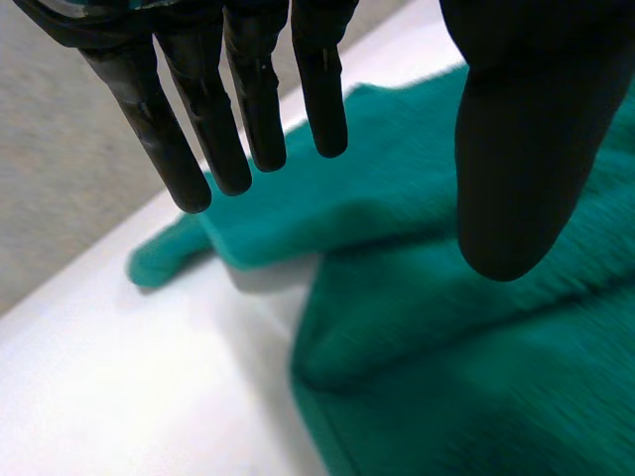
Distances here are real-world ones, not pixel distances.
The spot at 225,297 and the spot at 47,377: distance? 18.6 centimeters
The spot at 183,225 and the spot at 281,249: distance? 12.5 centimeters
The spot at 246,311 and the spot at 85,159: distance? 48.8 centimeters
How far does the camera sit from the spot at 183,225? 32.0 centimeters
